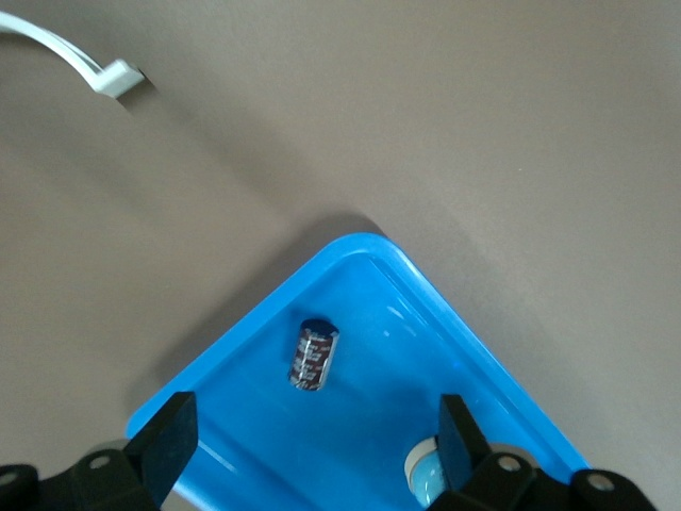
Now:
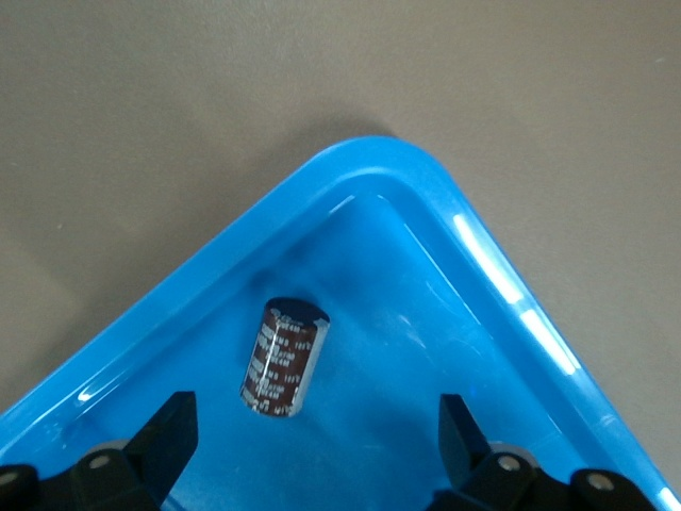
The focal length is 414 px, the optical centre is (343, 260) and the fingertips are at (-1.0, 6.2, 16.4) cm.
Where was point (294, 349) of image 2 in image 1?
[320, 351]
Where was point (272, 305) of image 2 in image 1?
[305, 325]
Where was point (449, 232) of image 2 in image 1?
[405, 281]
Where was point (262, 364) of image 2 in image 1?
[301, 361]
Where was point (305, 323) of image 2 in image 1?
[326, 335]
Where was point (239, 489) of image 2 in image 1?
[287, 437]
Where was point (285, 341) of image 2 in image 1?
[315, 347]
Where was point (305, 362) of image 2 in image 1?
[326, 357]
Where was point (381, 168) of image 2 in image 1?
[363, 250]
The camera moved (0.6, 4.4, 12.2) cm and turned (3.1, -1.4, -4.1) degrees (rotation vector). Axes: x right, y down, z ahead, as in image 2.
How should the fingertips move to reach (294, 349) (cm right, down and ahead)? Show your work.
Same point in image 1: (320, 351)
Lens distortion: small
With the camera's turn undone = (320, 351) rotated by (-3.1, 1.4, 4.1) degrees = (323, 373)
Parallax in x = 323 - 294 = 29 px
Pixels from centre = 323 - 343 = -20 px
Depth = (focal length * move right - pixels from centre * move ahead) / parallax = (414 * 0.6 - (-20) * 12.2) / 29 = (248.4 - (-244)) / 29 = 492.4 / 29 = 17.0 cm
Right of the camera = (x - centre x) * depth / focal length = (294 - 343) * 17.0 / 414 = -2.0 cm
Down from the camera = (y - centre y) * depth / focal length = (349 - 260) * 17.0 / 414 = 3.7 cm
From the fingertips = (right, down, depth) - fingertips = (-2.0, 3.7, 17.0) - (-1.0, 6.2, 16.4) = (-1.0, -2.5, 0.6) cm
Would the fingertips close on that exact spot? no
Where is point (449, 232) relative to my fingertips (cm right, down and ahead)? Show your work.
Same point in image 1: (405, 281)
Lens distortion: small
With the camera's turn undone = (405, 281) rotated by (-3.1, 1.4, 4.1) degrees = (413, 308)
Parallax in y = 308 - 232 = 76 px
Pixels from centre = 308 - 260 = 48 px
Depth = (focal length * move down - pixels from centre * move ahead) / parallax = (414 * 4.4 - 48 * 12.2) / 76 = (1821.6 - 585.6) / 76 = 1236 / 76 = 16.3 cm
Right of the camera = (x - centre x) * depth / focal length = (449 - 343) * 16.3 / 414 = 4.2 cm
Down from the camera = (y - centre y) * depth / focal length = (232 - 260) * 16.3 / 414 = -1.1 cm
From the fingertips = (right, down, depth) - fingertips = (4.2, -1.1, 16.3) - (-1.0, 6.2, 16.4) = (5.2, -7.3, -0.1) cm
Would the fingertips close on that exact spot? no
